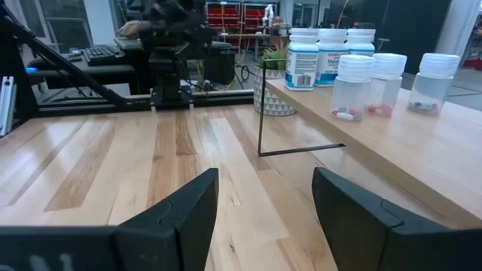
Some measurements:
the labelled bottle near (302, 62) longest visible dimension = 7 centimeters
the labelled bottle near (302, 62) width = 4 centimeters
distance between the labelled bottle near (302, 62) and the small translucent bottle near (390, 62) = 12 centimeters
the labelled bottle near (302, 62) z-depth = 34 centimeters
